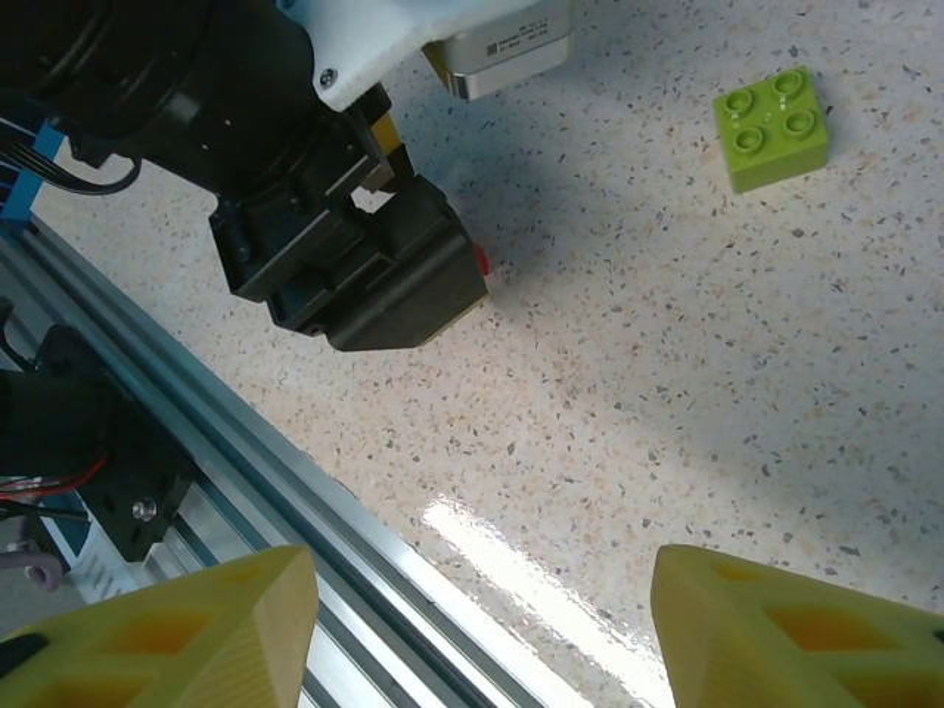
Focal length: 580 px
**Seen from my wrist camera, is the small green brick above or below my line, and how far? Roughly is fine.**
54 mm up

**How much more must the gripper move forward for its fingers to be level with the small green brick? Roughly is fine.**
Roughly 147 mm

**Which way is the small green brick from the fingertips, left or right, and how far? Roughly is fine.**
103 mm to the right

